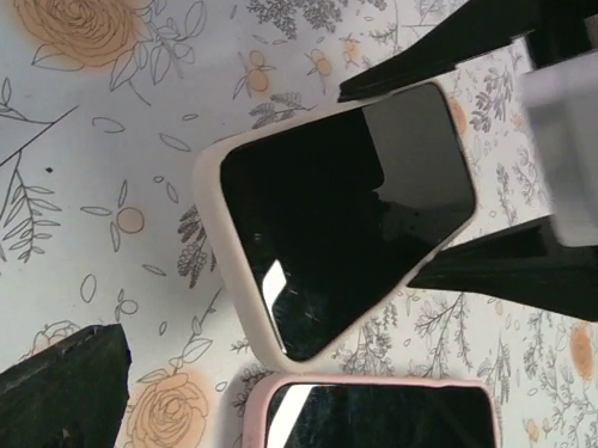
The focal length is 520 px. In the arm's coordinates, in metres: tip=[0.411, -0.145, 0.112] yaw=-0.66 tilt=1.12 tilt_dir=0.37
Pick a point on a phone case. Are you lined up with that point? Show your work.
Phone case: pixel (257, 404)
Going straight down, the gripper lands at: (132, 375)
Offset right in the picture: about 0.042 m
Offset up in the picture: about -0.008 m
Picture right, in the arm's axes = (cos(yaw), sin(yaw)) = (cos(-0.66), sin(-0.66)) = (0.790, -0.613)
Picture up, in the arm's axes = (-sin(yaw), cos(yaw)) = (0.613, 0.790)
Move = offset right * picture right + offset up * picture up = 0.042 * (0.790, -0.613) + (-0.008) * (0.613, 0.790) = (0.028, -0.032) m
Goal = tip + move = (0.411, -0.145) + (0.028, -0.032) = (0.439, -0.177) m
Length of the move = sqrt(0.028^2 + (-0.032)^2) = 0.043 m
Lined up (within 0.02 m)? 0.043 >= 0.02, so no
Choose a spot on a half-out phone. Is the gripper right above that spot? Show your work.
Half-out phone: pixel (334, 190)
Going straight down, the gripper lands at: (132, 375)
Offset right in the picture: about 0.039 m
Offset up in the picture: about 0.058 m
Picture right, in the arm's axes = (cos(yaw), sin(yaw)) = (cos(-0.66), sin(-0.66)) = (0.790, -0.613)
Picture up, in the arm's axes = (-sin(yaw), cos(yaw)) = (0.613, 0.790)
Move = offset right * picture right + offset up * picture up = 0.039 * (0.790, -0.613) + 0.058 * (0.613, 0.790) = (0.066, 0.022) m
Goal = tip + move = (0.411, -0.145) + (0.066, 0.022) = (0.477, -0.123) m
Length of the move = sqrt(0.066^2 + 0.022^2) = 0.070 m
Lined up (within 0.02 m)? 0.070 >= 0.02, so no
